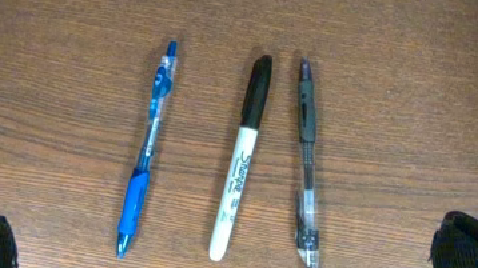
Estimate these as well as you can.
Q1. Give the along-axis distance from the fingertip plane to the white marker @ <261, 76>. Roughly is fine.
A1. 7 in

Q2. The blue pen @ <163, 83> right of the gripper? True or false?
A2. False

Q3. How far should the end effector advance along its axis to be level with the blue pen @ <163, 83>? Roughly is fine.
A3. 7 in

Q4. So if I just push forward from here, do I pass within 1.4 in of the white marker @ <261, 76>? True or false?
A4. False

